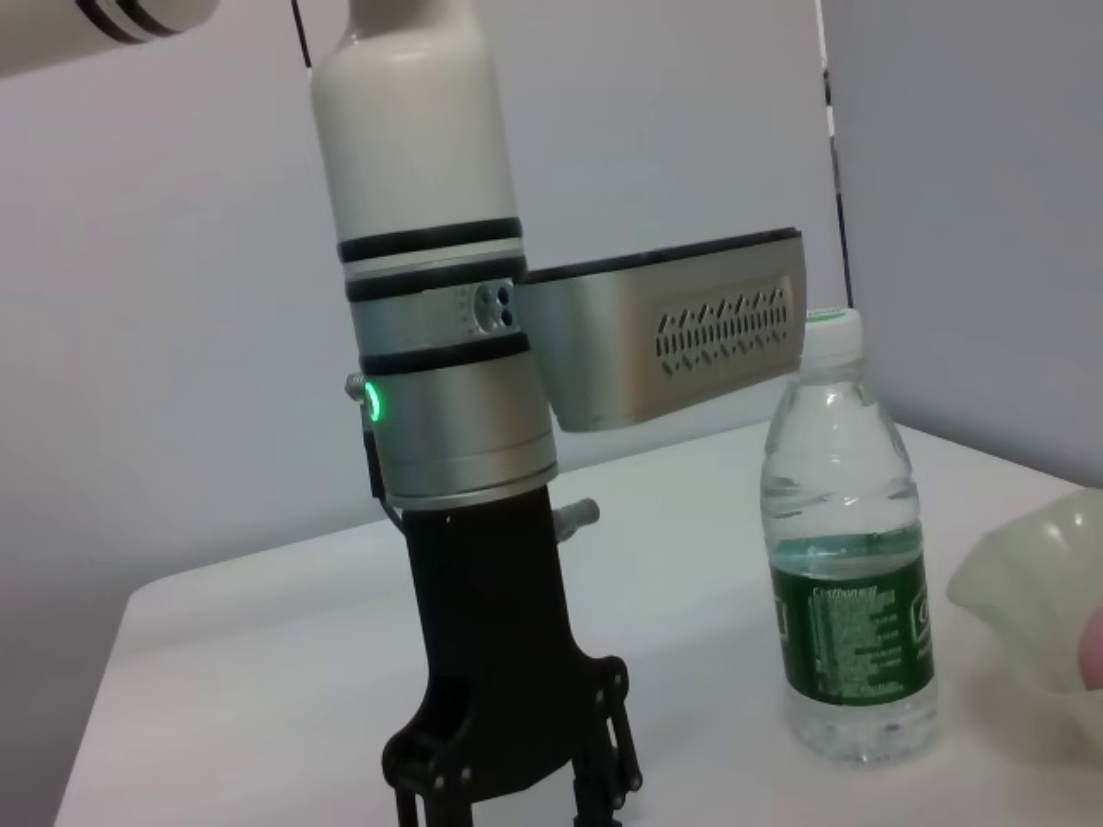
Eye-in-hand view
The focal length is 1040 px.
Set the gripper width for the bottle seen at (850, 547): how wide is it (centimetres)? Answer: 6 cm, roughly.
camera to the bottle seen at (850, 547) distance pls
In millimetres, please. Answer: Somewhere near 389 mm.
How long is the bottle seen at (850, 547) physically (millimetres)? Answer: My estimate is 176 mm.
